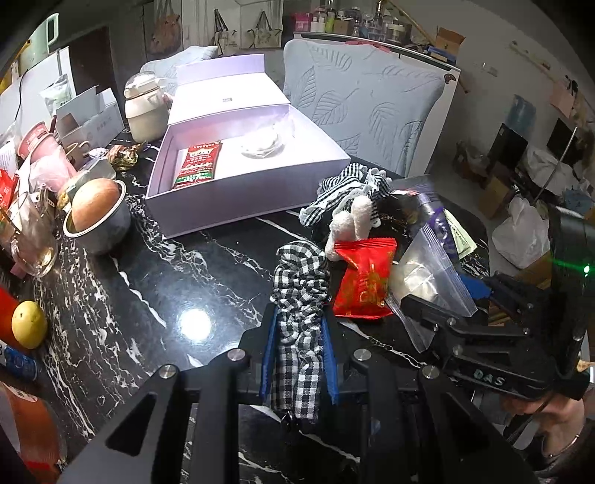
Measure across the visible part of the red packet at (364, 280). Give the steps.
Real span ≈ 6.4 cm
Opposite edges: (364, 318), (365, 239)
Apparent span = √((365 − 364)² + (318 − 239)²) = 79 px
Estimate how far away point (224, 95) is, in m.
0.35
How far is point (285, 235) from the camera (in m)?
0.23
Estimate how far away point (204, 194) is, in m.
0.20
